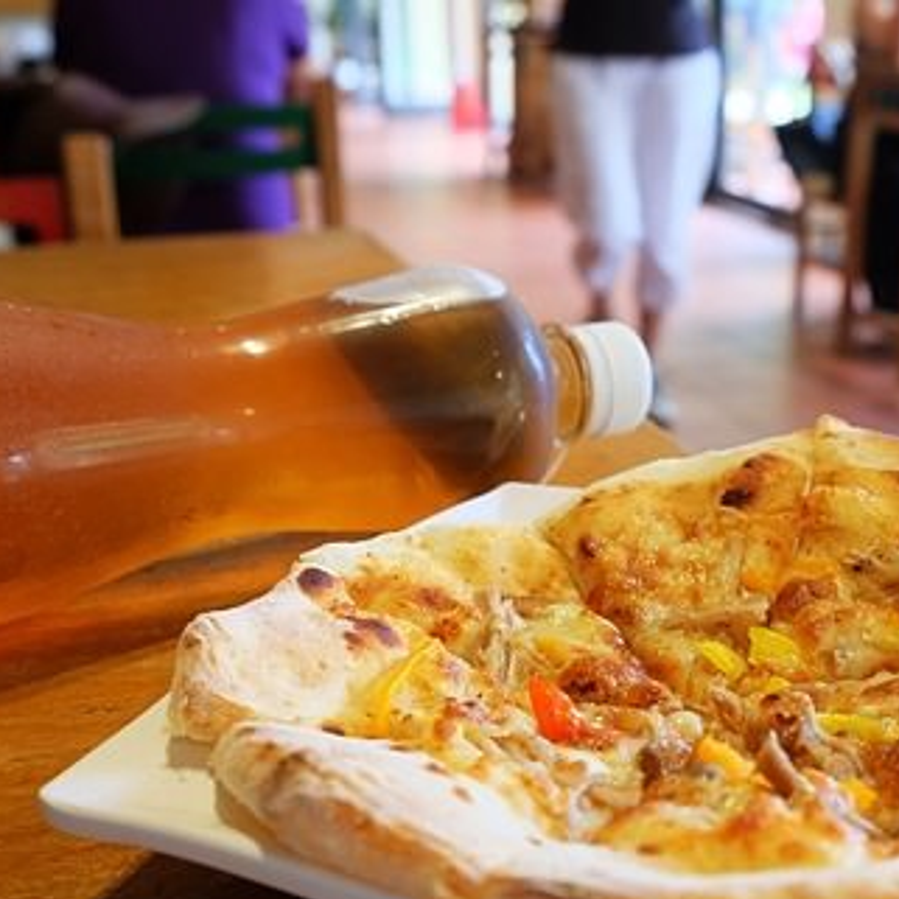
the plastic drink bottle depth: 59 cm
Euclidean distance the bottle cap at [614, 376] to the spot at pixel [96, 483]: 16 cm
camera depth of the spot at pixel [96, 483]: 59 cm
